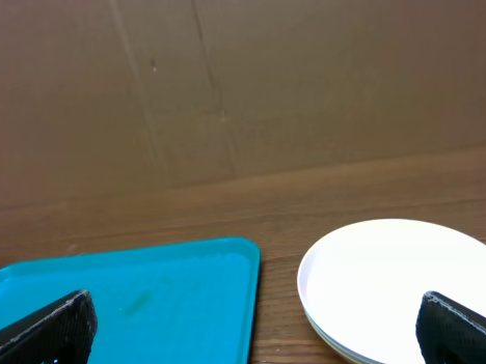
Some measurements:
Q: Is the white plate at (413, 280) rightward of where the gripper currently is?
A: Yes.
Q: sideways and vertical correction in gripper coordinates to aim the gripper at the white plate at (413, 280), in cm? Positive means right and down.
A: (15.3, 14.8)
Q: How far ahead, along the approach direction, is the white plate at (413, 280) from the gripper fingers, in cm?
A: 18.7
